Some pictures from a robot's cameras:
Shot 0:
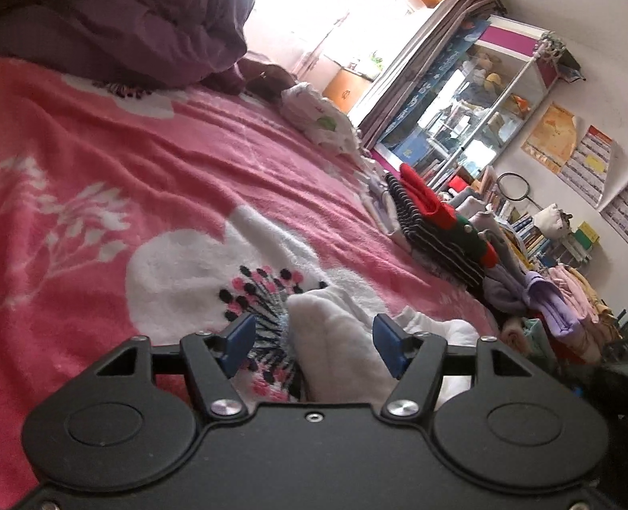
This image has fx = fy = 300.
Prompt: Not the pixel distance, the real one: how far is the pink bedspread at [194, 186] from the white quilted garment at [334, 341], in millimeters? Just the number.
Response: 167

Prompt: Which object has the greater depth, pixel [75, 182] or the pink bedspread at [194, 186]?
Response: pink bedspread at [194, 186]

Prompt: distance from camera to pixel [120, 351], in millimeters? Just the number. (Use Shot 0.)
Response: 76

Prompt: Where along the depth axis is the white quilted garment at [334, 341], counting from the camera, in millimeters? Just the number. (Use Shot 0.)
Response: 161

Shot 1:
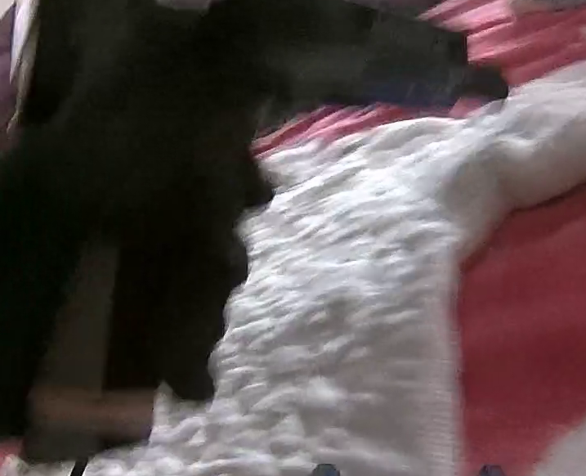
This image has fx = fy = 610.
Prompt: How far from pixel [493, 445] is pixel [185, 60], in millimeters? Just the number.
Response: 134

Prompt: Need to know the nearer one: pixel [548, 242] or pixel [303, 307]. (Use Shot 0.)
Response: pixel [303, 307]

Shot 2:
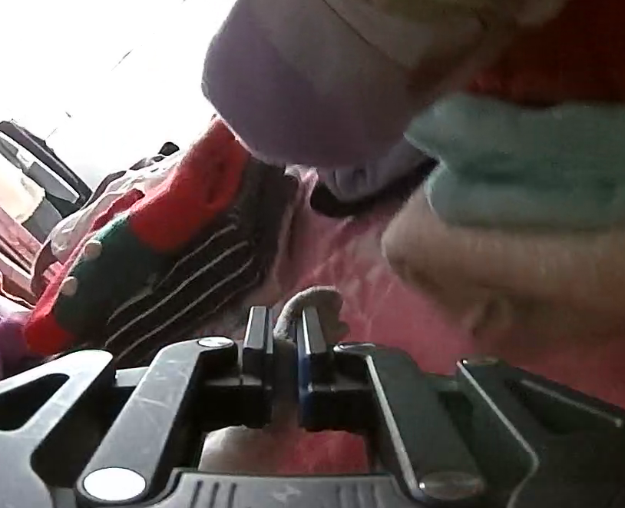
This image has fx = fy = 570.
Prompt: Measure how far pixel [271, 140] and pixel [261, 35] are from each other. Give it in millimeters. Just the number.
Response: 21

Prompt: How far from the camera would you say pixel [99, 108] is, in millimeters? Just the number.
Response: 3246

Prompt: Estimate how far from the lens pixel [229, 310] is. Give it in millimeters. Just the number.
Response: 345

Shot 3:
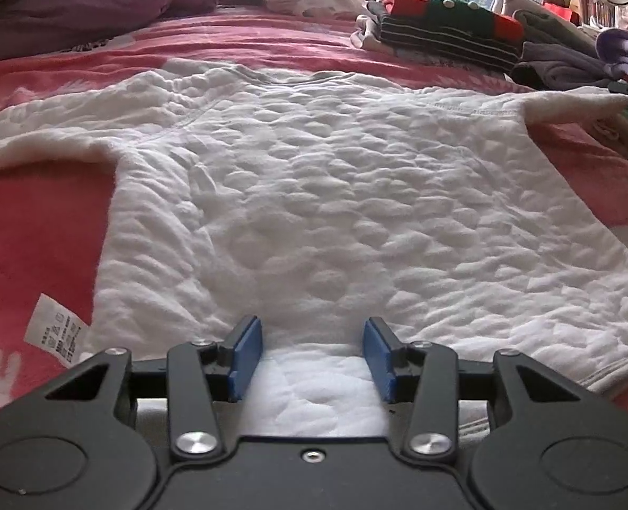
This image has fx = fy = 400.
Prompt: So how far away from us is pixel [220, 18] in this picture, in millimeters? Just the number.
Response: 637

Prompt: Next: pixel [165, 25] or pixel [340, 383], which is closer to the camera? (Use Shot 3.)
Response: pixel [340, 383]

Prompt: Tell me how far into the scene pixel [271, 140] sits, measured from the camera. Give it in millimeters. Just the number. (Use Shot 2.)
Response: 111

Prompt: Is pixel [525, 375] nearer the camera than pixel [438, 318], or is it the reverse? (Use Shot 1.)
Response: pixel [525, 375]

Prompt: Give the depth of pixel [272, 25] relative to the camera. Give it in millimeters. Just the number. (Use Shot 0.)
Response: 2513

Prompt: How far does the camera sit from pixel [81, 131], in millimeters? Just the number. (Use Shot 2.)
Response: 3221

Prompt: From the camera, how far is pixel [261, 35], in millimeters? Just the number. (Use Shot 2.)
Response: 99

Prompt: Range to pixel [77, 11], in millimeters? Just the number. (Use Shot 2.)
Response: 3050

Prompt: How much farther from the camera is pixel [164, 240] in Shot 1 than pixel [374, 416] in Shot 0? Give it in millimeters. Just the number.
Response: 96

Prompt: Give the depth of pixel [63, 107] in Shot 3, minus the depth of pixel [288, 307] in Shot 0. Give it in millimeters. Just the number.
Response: 71

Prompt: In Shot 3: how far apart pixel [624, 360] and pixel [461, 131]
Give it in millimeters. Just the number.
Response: 214

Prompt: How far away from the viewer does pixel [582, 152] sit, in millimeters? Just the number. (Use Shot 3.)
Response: 349

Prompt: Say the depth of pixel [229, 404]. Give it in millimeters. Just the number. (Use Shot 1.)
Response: 262

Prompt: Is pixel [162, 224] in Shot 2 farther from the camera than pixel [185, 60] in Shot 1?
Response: yes

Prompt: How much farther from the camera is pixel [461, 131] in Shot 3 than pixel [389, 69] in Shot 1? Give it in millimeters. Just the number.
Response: 137

